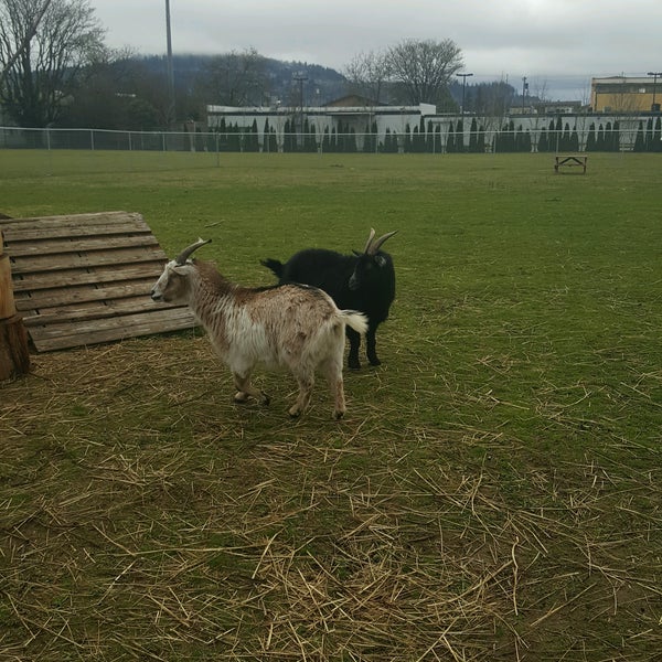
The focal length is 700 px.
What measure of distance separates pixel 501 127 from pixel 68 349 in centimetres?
6470

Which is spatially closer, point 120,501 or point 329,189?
point 120,501

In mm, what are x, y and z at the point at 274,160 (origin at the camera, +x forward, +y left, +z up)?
(42938, 3501, 10502)

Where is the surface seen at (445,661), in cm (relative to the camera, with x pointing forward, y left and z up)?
(284, -47, -135)

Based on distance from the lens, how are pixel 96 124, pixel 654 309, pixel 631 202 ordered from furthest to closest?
pixel 96 124 > pixel 631 202 > pixel 654 309

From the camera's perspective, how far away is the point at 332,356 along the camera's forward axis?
4965 millimetres

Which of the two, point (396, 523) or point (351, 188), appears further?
point (351, 188)

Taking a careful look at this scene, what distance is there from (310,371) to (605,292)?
17.7 ft

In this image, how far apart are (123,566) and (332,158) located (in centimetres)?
4342

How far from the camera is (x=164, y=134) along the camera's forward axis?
39781 mm

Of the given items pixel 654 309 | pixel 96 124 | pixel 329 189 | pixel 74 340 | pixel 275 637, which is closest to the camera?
pixel 275 637

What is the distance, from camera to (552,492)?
4.09m

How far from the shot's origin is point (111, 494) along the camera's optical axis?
4090 millimetres

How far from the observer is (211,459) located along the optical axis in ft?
14.8

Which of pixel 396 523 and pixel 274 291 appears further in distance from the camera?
pixel 274 291

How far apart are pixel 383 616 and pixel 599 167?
1476 inches

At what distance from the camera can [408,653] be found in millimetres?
2883

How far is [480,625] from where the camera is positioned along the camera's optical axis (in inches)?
120

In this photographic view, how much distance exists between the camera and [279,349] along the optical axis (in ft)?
16.1

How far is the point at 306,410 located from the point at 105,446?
4.70 feet

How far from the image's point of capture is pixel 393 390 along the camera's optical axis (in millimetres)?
5703

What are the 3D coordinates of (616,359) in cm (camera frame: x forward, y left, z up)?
(630, -258, -25)

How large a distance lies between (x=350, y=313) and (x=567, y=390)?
77.3 inches
